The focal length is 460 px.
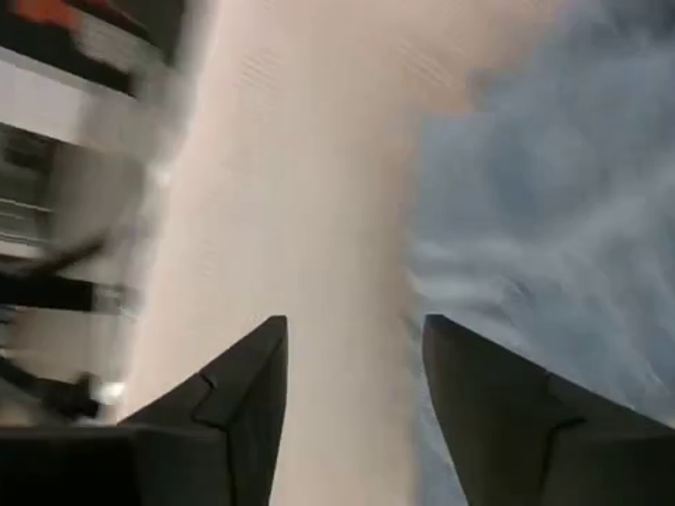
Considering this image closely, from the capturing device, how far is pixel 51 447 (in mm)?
34

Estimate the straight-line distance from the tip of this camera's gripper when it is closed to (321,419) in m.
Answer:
0.183

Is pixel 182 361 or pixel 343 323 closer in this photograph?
pixel 182 361

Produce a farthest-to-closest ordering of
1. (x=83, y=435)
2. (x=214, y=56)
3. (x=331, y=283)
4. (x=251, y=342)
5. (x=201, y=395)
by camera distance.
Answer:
(x=331, y=283) → (x=214, y=56) → (x=251, y=342) → (x=201, y=395) → (x=83, y=435)

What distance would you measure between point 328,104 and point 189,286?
121 mm

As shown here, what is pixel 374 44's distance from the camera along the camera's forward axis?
0.850ft

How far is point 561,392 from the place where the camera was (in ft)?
0.227

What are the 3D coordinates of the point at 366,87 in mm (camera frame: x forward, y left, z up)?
(261, -16, 94)

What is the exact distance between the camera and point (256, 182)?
9.03 inches

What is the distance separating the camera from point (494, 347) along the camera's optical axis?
8.7 cm

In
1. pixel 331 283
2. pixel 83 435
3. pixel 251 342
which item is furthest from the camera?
pixel 331 283

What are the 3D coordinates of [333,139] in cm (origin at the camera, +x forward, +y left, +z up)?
(25.3, 0.2, 6.2)

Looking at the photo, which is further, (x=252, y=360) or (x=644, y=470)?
(x=252, y=360)

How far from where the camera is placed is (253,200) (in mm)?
230

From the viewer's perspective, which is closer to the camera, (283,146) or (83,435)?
(83,435)

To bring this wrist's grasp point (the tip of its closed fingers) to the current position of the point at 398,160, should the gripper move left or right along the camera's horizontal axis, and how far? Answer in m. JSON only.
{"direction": "right", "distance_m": 0.033}

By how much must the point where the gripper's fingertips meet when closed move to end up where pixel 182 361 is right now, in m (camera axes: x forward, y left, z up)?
(0.109, 0.080, -0.034)

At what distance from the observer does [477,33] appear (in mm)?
257

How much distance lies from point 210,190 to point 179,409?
0.550ft

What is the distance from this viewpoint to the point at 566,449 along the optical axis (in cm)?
5.8

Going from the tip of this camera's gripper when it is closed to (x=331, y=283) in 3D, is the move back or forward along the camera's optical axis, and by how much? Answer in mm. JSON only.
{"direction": "forward", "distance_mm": 155}

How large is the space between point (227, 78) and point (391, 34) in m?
0.103

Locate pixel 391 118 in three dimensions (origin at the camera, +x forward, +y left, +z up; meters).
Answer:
(0.275, -0.032, 0.080)

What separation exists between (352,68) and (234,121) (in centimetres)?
7.8

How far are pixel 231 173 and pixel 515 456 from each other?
0.184 meters

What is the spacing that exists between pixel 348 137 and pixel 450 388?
0.191 m

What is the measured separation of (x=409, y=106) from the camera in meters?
0.282
